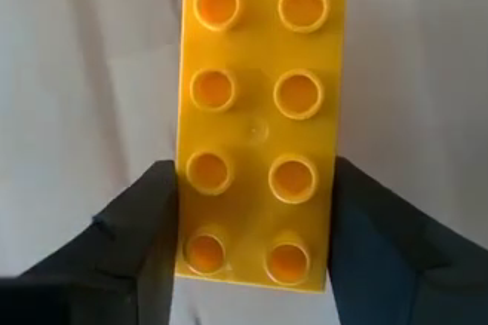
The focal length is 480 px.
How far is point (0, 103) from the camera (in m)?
0.159
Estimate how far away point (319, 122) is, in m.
0.089
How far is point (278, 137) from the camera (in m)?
0.091
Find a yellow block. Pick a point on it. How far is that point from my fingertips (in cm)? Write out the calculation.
Where the fingertips would meet: at (249, 186), depth ~ 11.0 cm
Yellow block: at (263, 15), depth ~ 9.0 cm
Ahead = object depth - fingertip depth = 9.0 - 11.0 = -2.0 cm
Right of the fingertips ~ 0.1 cm
Down from the fingertips ~ -3.5 cm
Straight-line distance = sqrt(ahead**2 + right**2 + down**2) = sqrt((-2.0)**2 + 0.1**2 + (-3.5)**2) = 4.0 cm
